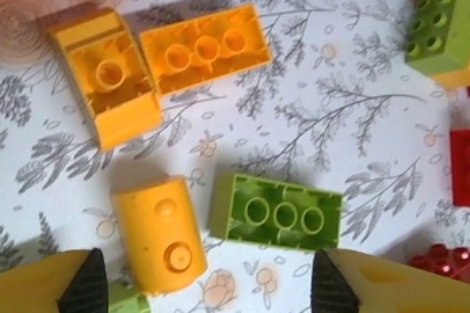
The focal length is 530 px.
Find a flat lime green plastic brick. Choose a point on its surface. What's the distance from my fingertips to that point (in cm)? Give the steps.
Where the fingertips would meet: pixel (209, 273), depth ≈ 9.4 cm
Flat lime green plastic brick: pixel (276, 209), depth ≈ 25.7 cm
Ahead = object depth - fingertip depth = 25.7 - 9.4 = 16.3 cm
Right of the fingertips ≈ 3.6 cm
Down from the fingertips ≈ 2.8 cm
Straight-line distance = √(ahead² + right² + down²) = √(16.3² + 3.6² + 2.8²) = 16.9 cm
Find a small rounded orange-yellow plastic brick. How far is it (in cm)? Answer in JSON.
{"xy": [157, 233], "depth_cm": 22.5}
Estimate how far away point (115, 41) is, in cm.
24.0
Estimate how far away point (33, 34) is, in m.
0.247
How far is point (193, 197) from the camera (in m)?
0.264
